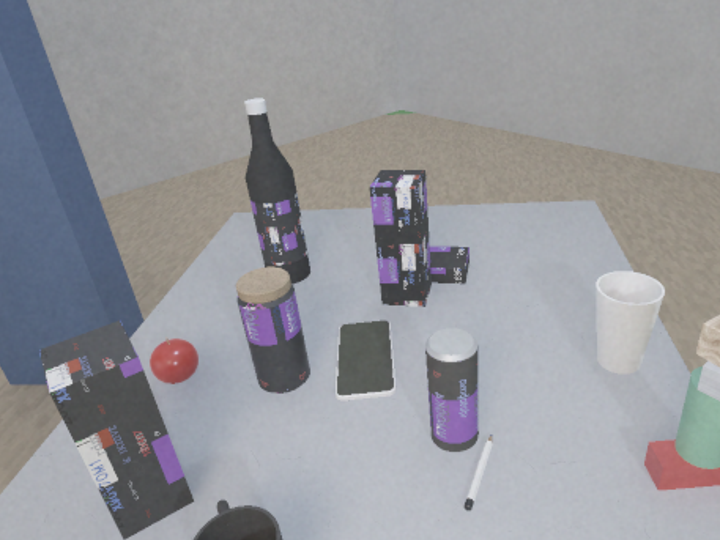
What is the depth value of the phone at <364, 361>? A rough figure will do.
About 74 centimeters
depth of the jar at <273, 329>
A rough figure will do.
About 67 centimeters
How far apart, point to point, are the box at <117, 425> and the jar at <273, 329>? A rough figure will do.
About 20 centimeters
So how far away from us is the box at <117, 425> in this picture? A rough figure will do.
About 51 centimeters
